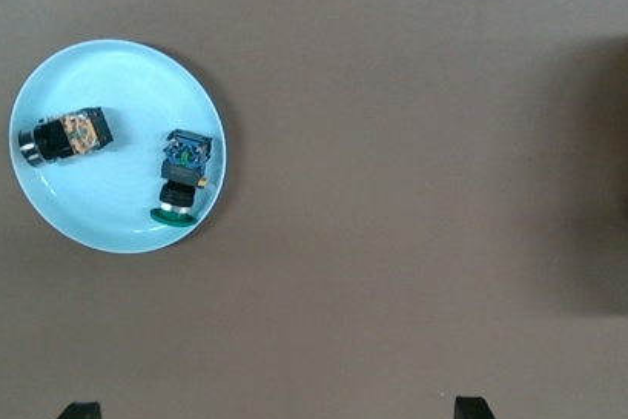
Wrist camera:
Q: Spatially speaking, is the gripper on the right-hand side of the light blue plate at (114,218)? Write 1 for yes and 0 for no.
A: 1
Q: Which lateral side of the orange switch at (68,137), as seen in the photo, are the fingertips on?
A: right
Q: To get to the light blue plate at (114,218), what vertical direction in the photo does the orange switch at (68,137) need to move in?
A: down
